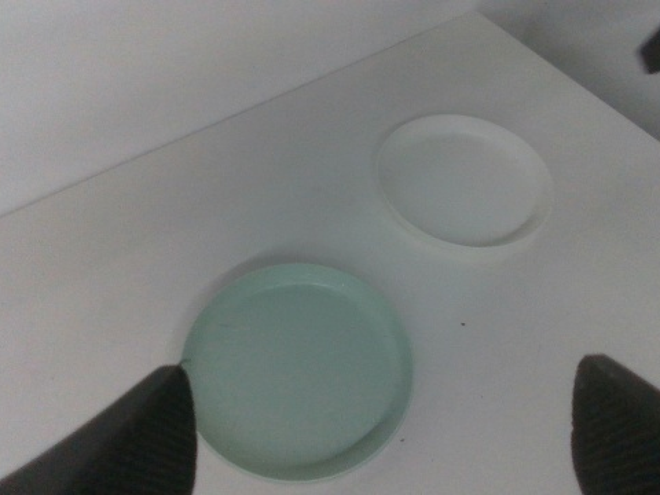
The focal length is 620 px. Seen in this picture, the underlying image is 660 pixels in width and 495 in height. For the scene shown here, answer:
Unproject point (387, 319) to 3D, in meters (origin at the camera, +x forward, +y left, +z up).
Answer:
(0.550, -0.051, -0.064)

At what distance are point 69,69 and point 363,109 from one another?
0.31 meters

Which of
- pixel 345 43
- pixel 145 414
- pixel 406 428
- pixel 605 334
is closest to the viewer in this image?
pixel 145 414

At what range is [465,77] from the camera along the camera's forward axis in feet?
2.52

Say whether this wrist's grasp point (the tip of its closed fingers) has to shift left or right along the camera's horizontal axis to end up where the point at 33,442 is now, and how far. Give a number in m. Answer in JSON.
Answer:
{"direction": "left", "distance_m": 0.232}

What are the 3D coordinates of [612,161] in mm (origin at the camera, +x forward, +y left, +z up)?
(691, -321, 98)

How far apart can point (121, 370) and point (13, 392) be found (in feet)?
0.27

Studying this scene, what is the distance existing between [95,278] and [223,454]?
0.676ft

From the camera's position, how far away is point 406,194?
643 mm

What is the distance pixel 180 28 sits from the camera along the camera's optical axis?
0.59m

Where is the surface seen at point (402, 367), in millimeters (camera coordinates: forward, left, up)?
(522, -61, -102)

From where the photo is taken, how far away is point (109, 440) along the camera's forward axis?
9.0 cm

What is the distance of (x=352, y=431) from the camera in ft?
1.61

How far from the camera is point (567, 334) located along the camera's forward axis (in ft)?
1.82

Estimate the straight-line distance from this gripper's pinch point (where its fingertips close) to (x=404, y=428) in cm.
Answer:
40.0

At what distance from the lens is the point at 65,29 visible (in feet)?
1.71

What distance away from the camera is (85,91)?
22.51 inches

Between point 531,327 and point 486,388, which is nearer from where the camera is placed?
point 486,388

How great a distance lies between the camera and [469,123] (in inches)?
27.32

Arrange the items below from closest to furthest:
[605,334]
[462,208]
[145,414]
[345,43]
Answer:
[145,414], [605,334], [462,208], [345,43]

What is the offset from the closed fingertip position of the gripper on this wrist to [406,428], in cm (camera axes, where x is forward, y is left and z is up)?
(38.0, -5.0, -11.7)

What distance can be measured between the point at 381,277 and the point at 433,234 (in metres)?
0.07

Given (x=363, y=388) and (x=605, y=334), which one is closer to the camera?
(x=363, y=388)

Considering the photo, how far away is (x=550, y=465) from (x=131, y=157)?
493 mm

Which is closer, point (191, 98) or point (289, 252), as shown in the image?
point (289, 252)

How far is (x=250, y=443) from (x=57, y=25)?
365 millimetres

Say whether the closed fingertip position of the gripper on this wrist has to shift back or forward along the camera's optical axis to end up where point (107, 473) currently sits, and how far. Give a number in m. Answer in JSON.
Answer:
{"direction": "back", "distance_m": 0.033}
